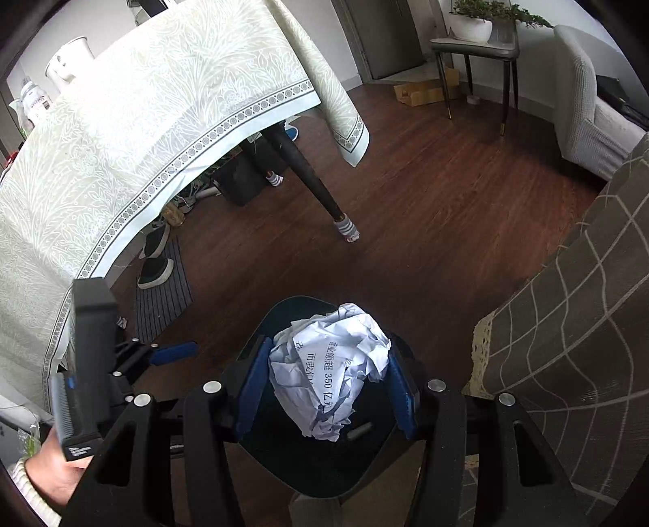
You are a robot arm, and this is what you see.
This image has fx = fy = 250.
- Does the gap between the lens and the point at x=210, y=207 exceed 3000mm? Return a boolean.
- false
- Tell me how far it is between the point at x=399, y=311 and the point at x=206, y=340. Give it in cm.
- 59cm
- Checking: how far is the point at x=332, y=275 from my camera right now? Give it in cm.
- 70cm
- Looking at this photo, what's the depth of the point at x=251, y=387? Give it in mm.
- 83mm
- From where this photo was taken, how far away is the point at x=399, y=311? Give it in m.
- 0.57m
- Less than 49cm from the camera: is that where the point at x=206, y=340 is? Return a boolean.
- false
